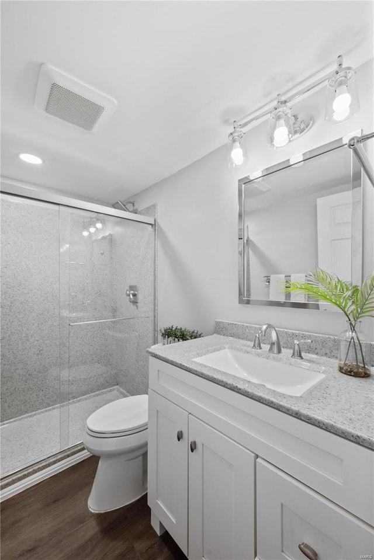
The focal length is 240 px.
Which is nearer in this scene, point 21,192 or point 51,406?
point 21,192

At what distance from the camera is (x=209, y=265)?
5.65ft

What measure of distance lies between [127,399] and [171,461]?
2.52 ft

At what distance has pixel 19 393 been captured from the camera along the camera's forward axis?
2094mm

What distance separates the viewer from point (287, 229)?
1.29 m

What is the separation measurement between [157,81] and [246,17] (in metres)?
0.45

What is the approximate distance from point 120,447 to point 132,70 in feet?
6.25

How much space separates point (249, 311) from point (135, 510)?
1.30 metres

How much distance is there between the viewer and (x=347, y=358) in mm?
937

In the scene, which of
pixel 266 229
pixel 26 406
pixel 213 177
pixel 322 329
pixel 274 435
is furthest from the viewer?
pixel 26 406

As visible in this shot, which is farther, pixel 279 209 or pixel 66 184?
pixel 66 184

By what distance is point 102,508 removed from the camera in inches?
52.7

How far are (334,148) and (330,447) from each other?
1198 mm

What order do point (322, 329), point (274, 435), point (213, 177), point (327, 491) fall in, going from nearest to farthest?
point (327, 491) → point (274, 435) → point (322, 329) → point (213, 177)

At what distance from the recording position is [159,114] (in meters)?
1.36

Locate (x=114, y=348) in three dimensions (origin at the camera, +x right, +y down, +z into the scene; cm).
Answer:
(-66, 62, 219)

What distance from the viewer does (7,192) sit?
1.52 meters

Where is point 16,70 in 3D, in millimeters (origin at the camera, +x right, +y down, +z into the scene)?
(-762, -932, 1074)

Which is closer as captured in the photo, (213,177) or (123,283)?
(213,177)

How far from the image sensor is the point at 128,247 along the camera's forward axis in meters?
2.18

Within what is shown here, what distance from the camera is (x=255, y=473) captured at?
0.76 meters

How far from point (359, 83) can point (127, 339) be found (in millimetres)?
2255

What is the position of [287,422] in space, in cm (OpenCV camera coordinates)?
(28, 40, 68)
